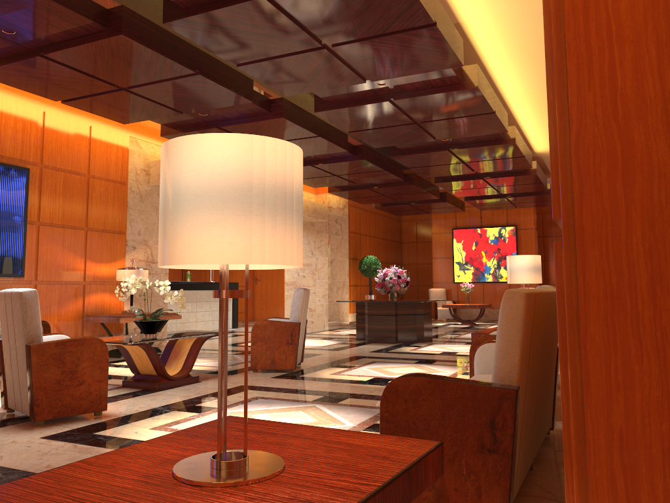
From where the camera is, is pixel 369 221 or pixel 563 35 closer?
pixel 563 35

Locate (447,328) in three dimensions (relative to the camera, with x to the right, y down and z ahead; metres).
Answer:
(2.73, 2.42, 14.03)

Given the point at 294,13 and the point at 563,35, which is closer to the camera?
the point at 563,35

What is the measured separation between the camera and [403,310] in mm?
10327

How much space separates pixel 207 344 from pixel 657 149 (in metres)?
9.85

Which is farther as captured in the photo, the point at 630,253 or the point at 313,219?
the point at 313,219

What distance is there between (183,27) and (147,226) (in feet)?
17.3

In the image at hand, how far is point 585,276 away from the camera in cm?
117

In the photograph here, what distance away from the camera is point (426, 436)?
2314 millimetres

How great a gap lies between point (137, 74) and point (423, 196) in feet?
31.3

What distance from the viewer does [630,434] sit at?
1.11m

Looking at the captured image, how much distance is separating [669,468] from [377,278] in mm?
9793

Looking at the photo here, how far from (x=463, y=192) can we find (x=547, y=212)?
676cm

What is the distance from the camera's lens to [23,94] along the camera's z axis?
7.83m

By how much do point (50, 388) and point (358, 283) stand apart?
13.9 meters

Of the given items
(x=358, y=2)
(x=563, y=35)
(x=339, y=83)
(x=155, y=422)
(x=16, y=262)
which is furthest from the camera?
(x=16, y=262)

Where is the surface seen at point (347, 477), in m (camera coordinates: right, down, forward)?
(0.03, 0.54, 1.26)

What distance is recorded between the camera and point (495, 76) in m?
8.92

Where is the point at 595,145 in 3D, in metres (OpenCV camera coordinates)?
(0.53, -0.17, 1.19)

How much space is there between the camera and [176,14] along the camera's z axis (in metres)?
5.05

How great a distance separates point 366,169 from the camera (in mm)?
11395

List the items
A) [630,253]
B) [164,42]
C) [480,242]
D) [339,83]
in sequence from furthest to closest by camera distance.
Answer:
[480,242] > [339,83] > [164,42] > [630,253]

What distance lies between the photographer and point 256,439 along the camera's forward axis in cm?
158
